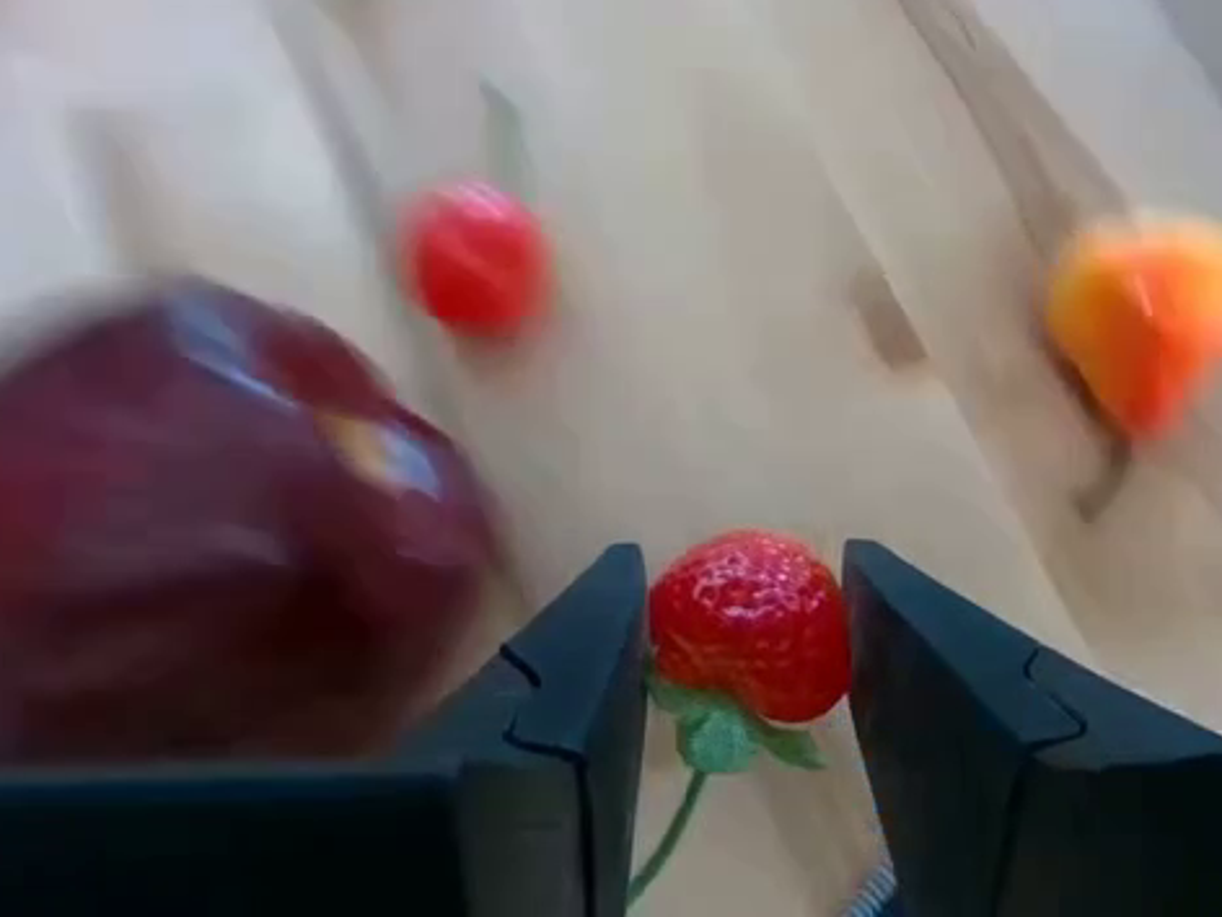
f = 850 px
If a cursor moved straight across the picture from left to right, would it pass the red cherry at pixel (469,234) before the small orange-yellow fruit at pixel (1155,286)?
yes
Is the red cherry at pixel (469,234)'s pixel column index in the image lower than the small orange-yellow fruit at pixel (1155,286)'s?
yes
